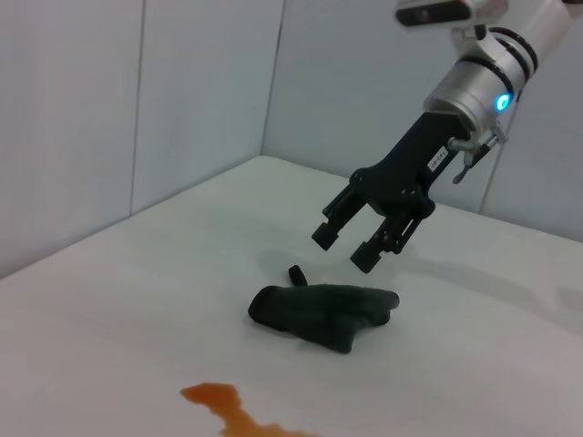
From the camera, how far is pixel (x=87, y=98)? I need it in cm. Depth: 55.3 cm.
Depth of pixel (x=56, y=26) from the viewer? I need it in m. It's 0.489 m away.
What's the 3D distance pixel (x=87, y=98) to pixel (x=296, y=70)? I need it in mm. My estimate is 473 mm.
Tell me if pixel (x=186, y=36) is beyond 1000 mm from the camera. no
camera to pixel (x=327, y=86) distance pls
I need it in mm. Approximately 942 mm.
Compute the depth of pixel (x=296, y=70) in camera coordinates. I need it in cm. Roughly 95.1 cm.
